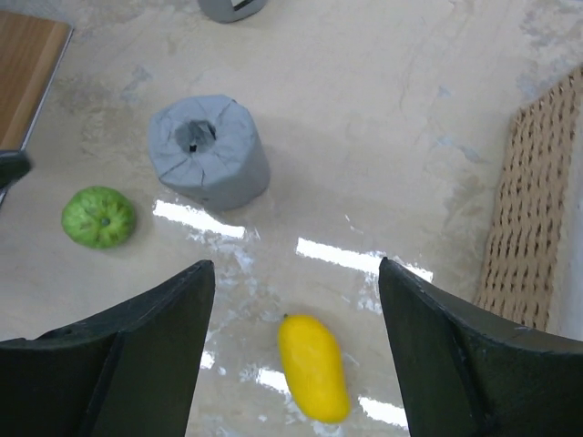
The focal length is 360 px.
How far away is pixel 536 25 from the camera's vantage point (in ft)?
1.587

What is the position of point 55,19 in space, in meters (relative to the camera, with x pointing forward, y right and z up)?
(0.513, -0.353, 0.296)

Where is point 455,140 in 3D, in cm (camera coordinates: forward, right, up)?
(45.8, 20.2, 10.7)

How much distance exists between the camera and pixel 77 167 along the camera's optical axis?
480 mm

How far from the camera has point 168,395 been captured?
0.098 meters

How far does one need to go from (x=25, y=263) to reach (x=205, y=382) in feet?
0.927

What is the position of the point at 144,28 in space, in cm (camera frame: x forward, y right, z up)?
(51.7, -22.5, 28.5)

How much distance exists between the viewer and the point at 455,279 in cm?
42.5

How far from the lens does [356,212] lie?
44.7cm

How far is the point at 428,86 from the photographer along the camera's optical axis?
475mm

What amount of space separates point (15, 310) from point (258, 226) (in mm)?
326

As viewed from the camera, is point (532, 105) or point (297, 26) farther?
point (297, 26)

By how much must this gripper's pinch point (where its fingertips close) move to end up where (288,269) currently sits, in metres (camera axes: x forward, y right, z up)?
(0.289, -0.011, -0.038)

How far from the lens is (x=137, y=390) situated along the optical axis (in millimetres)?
80

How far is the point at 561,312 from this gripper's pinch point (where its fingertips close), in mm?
227

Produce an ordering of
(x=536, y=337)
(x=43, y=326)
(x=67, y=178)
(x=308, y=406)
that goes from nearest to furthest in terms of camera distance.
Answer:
(x=536, y=337)
(x=308, y=406)
(x=43, y=326)
(x=67, y=178)

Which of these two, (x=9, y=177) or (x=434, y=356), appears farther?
(x=9, y=177)

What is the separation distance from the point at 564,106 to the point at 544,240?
0.139 metres

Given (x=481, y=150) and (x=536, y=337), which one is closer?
(x=536, y=337)

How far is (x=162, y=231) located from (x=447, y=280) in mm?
357

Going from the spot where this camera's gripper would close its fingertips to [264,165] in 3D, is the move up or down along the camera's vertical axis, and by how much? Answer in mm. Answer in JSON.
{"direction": "up", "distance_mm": 87}

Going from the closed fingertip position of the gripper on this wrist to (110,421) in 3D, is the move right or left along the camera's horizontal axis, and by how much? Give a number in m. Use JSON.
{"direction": "left", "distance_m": 0.036}

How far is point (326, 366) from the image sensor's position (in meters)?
0.365

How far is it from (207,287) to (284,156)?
347mm

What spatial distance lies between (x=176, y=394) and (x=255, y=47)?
0.497 m

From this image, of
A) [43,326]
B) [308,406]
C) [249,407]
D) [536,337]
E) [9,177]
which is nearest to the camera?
[536,337]

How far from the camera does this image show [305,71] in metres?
0.489
